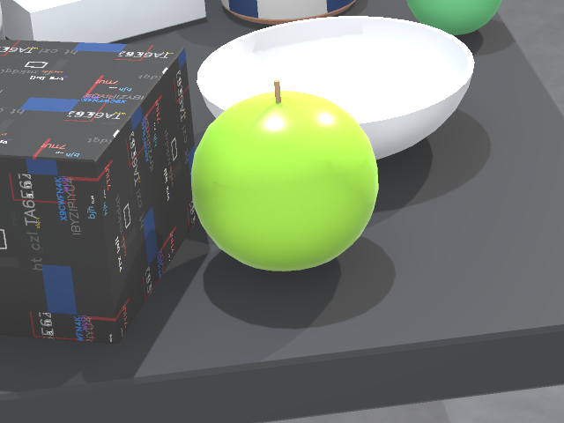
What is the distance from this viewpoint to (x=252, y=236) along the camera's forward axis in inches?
32.21

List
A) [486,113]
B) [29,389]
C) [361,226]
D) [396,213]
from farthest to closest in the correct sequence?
[486,113], [396,213], [361,226], [29,389]

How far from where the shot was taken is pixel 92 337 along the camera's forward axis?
809mm

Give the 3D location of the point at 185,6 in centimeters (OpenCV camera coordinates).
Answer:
(-5.7, -12.2, 112.9)

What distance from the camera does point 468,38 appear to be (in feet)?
3.549

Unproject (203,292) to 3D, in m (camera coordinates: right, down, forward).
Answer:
(-0.035, 0.036, 0.843)

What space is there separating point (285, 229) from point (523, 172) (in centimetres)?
16.4

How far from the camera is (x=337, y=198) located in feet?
2.675

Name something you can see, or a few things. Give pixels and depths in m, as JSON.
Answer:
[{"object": "bowl", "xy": [350, 72], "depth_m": 1.014}]

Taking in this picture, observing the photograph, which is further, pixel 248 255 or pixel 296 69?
pixel 296 69

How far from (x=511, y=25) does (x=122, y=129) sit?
277.5 centimetres

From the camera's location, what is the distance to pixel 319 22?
101.7cm

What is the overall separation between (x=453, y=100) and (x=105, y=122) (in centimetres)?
20.0

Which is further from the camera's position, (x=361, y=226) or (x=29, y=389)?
(x=361, y=226)

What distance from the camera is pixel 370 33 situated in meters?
1.014

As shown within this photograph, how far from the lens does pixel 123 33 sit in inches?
43.91

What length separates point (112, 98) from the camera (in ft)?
2.699

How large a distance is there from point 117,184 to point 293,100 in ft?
0.296
